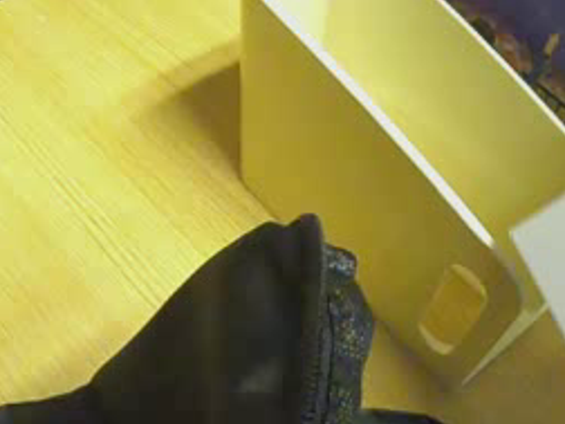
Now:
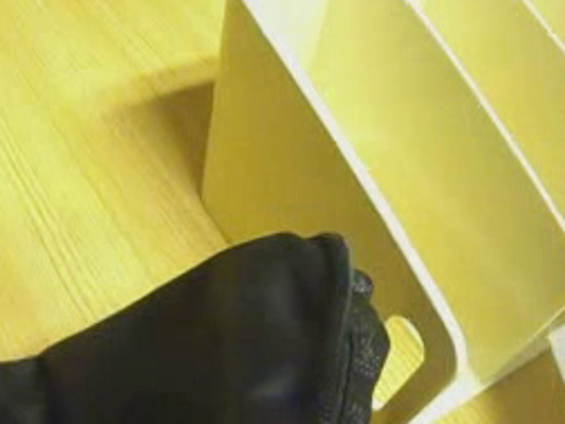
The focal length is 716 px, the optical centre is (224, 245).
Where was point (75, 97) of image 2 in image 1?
[99, 105]
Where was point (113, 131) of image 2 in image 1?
[144, 131]
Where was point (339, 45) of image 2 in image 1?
[347, 14]
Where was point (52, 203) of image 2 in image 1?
[106, 210]
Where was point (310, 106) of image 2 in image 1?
[345, 86]
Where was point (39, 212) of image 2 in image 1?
[96, 220]
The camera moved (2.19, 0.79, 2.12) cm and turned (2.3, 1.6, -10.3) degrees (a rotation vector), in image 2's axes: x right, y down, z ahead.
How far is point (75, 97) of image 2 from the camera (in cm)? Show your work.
Match in image 1: (99, 105)
Lens distortion: too large to triangulate
Depth ≈ 48.3 cm
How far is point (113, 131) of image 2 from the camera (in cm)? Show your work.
Match in image 1: (144, 131)
Lens distortion: too large to triangulate
Depth ≈ 47.1 cm
